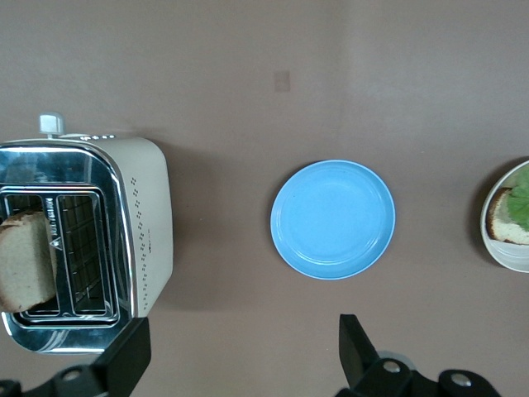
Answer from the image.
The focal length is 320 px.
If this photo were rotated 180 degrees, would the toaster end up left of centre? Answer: No
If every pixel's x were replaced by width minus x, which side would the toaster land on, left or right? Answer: Right
